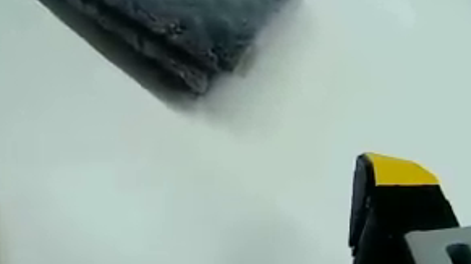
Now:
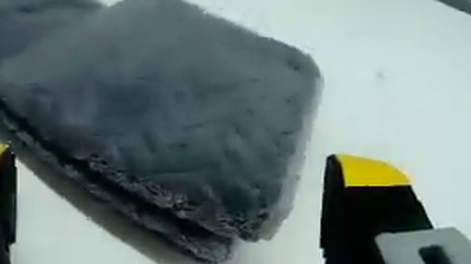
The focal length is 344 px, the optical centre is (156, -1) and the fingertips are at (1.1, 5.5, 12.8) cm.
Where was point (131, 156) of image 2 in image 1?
out of view
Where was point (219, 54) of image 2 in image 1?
out of view
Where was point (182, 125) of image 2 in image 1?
out of view
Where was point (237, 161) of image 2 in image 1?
[225, 4]
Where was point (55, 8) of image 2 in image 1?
out of view
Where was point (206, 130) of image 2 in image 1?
out of view
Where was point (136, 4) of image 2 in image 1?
out of view
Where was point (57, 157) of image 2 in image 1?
out of view
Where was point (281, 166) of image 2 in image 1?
[264, 18]
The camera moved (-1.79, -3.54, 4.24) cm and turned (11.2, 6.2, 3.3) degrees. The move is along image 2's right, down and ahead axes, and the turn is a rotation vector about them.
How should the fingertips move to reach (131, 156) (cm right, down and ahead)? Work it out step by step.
Same point in image 1: out of view, so can't triangulate
Estimated depth ≈ 13.9 cm
Right of the camera ≈ -1.1 cm
Down from the camera ≈ 6.8 cm
Offset = (right, down, depth) - fingertips = (-1.1, 6.8, 13.9) - (1.1, 5.5, 12.8) = (-2.2, 1.3, 1.1) cm
Between the fingers? maybe
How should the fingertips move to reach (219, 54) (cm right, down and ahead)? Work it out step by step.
Same point in image 1: out of view, so can't triangulate
Estimated depth ≈ 21.8 cm
Right of the camera = (x - centre x) * depth / focal length = (219 - 156) * 21.8 / 344 = 4.0 cm
Down from the camera = (y - centre y) * depth / focal length = (54 - (-1)) * 21.8 / 344 = 3.5 cm
Offset = (right, down, depth) - fingertips = (4.0, 3.5, 21.8) - (1.1, 5.5, 12.8) = (2.9, -2.0, 9.0) cm
Between the fingers? no
